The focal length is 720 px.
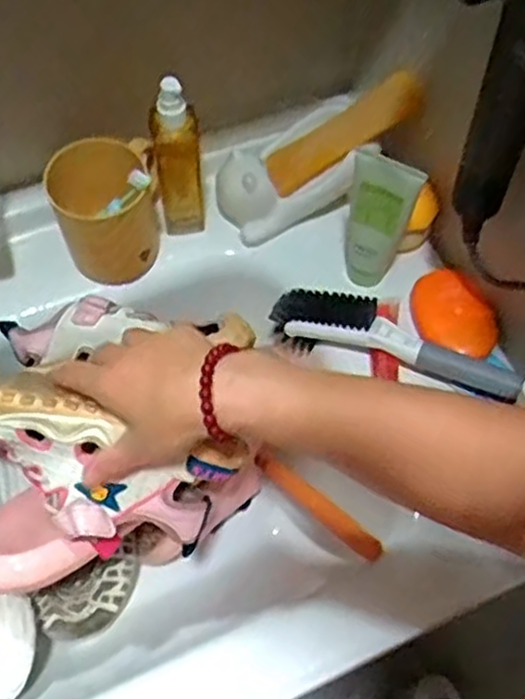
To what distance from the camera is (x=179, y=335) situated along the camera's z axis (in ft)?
1.587

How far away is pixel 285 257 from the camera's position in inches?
26.51

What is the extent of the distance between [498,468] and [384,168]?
0.261m

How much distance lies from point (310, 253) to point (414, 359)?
14.4 centimetres

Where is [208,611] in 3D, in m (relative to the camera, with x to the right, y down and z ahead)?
(-0.050, 0.243, 0.663)

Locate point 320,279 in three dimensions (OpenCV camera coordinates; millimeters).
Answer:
(55, -65, 674)

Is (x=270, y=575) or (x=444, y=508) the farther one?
(x=270, y=575)

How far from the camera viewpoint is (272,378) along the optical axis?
423 mm

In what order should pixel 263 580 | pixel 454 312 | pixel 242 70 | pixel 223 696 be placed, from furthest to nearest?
pixel 242 70 > pixel 263 580 > pixel 454 312 > pixel 223 696

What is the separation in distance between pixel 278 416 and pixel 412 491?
0.088 meters

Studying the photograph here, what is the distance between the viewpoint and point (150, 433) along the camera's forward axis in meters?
0.452

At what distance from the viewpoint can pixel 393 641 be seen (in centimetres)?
51.6

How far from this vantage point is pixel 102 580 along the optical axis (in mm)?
630

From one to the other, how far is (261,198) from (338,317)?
13.0 centimetres

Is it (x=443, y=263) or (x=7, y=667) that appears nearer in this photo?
(x=7, y=667)

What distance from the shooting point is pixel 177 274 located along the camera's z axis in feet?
2.285

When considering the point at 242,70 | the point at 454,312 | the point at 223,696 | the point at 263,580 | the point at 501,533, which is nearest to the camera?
the point at 501,533

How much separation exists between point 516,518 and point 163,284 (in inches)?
16.41

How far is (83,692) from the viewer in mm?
574

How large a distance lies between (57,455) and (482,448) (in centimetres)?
28.7

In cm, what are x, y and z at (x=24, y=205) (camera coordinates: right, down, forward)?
(-22.0, -13.3, 68.9)

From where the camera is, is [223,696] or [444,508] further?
[223,696]

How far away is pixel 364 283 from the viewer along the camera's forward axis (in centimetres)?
65.2
